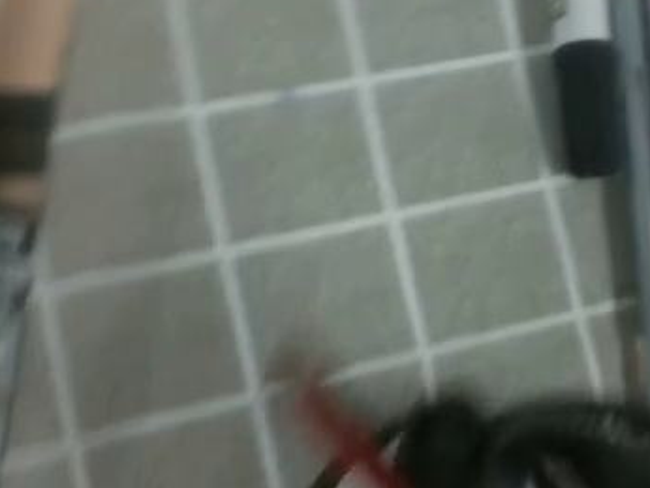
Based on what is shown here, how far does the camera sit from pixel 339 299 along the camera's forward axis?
310 millimetres

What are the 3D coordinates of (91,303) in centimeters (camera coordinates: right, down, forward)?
(-6.0, 1.5, 29.6)

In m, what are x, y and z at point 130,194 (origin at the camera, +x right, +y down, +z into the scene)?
(-0.051, -0.013, 0.303)

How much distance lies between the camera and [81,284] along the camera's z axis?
0.973ft

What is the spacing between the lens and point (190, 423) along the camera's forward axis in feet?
0.976

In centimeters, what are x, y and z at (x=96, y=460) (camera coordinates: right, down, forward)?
(-5.8, 5.5, 29.1)

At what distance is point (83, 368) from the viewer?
294 mm

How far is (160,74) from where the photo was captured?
0.310m

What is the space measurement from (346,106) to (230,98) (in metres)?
0.033

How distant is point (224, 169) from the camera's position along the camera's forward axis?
0.309 metres

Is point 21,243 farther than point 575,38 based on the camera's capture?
No

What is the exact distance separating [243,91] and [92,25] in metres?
0.043

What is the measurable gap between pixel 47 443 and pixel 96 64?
0.327ft

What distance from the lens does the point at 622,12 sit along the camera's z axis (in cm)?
33.2

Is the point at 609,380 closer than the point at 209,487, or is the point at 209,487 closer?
the point at 209,487

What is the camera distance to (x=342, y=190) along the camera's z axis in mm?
315

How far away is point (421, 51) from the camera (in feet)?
1.070

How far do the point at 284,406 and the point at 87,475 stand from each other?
53 mm

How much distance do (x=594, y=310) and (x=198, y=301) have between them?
113mm

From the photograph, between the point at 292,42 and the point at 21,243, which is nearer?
the point at 21,243
